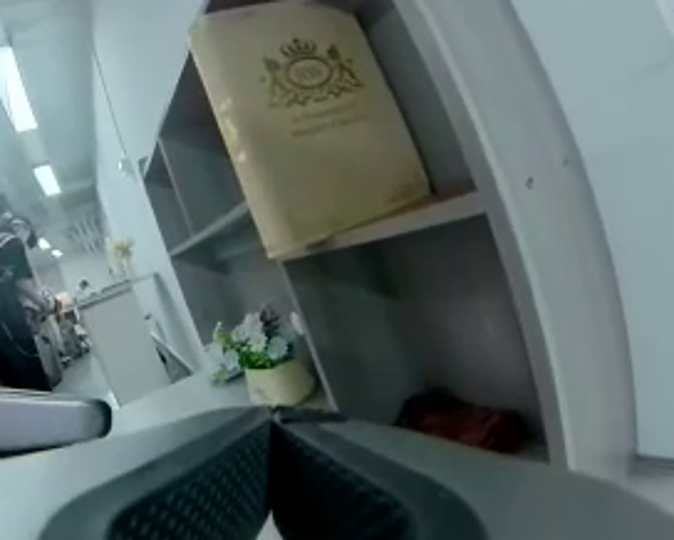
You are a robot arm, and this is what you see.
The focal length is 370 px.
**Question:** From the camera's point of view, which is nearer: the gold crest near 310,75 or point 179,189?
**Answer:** The gold crest near 310,75, by the look of it.

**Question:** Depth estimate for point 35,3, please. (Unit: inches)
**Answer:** 56.8 inches or so.

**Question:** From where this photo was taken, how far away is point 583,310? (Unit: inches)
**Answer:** About 8.8 inches.

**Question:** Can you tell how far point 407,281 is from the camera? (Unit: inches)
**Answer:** 18.0 inches or so.

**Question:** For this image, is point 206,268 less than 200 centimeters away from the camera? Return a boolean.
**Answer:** true

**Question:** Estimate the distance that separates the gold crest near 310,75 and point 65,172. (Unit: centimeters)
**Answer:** My estimate is 402.4 centimeters.

